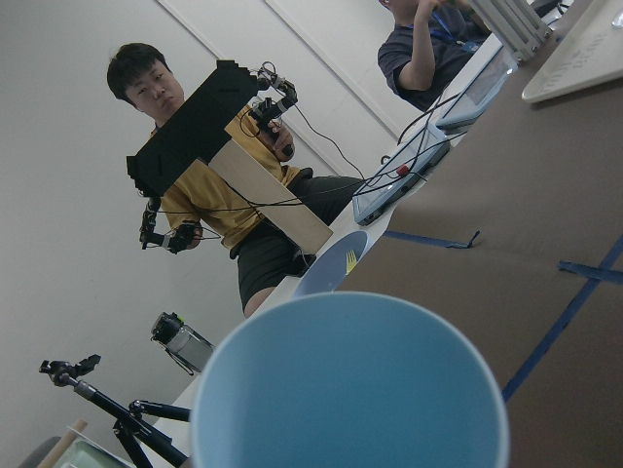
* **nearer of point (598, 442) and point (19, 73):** point (598, 442)
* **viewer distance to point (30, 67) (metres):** 2.22
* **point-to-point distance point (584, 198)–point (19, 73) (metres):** 2.58
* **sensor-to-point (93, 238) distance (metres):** 2.34
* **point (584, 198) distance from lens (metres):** 0.40
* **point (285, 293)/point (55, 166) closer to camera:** point (285, 293)
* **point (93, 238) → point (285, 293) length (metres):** 1.52
